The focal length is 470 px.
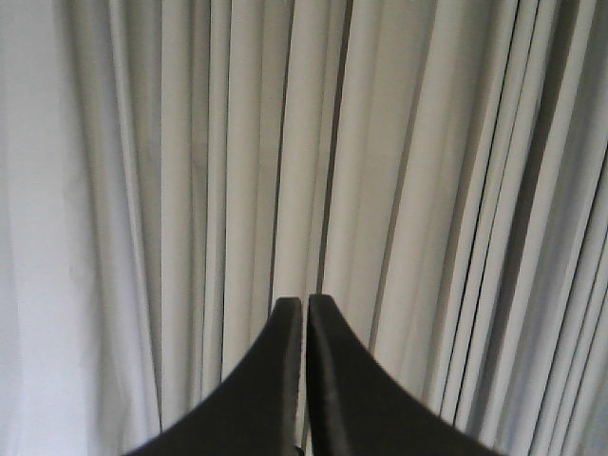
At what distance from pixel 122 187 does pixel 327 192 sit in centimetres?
41.5

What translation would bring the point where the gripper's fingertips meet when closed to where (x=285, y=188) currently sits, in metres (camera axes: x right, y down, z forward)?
(-0.041, -0.080, 0.829)

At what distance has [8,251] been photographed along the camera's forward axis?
0.89 m

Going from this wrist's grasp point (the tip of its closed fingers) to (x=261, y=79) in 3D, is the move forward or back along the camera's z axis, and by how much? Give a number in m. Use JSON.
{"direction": "forward", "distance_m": 0.772}

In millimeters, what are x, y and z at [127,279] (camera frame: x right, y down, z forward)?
(-376, 141, 999)

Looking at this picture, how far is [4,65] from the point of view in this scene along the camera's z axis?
0.82 m

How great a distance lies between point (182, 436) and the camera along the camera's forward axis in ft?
0.20

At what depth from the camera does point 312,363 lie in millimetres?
100

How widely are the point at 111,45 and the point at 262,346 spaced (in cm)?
91.3

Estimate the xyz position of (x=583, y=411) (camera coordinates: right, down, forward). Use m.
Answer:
(0.651, 0.466, 1.110)

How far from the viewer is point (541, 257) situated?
3.309 ft

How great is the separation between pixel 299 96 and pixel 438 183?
0.34 meters

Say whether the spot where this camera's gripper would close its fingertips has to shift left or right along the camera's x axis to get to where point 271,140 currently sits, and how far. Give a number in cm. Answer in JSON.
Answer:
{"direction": "left", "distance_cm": 6.9}

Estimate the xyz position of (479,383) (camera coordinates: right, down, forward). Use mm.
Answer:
(400, 393, 1094)

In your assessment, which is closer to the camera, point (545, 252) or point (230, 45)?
point (230, 45)

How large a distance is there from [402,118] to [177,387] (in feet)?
2.58

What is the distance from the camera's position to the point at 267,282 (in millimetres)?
1054

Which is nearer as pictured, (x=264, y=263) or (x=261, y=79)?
(x=261, y=79)

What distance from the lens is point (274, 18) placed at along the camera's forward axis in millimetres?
889

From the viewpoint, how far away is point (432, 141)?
92.6cm

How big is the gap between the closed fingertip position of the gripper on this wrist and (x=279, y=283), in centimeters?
90.8

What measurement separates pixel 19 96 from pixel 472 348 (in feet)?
3.36

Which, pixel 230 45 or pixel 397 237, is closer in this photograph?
pixel 230 45

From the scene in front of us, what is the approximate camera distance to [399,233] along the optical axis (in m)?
0.98

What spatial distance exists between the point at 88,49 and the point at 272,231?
490 millimetres
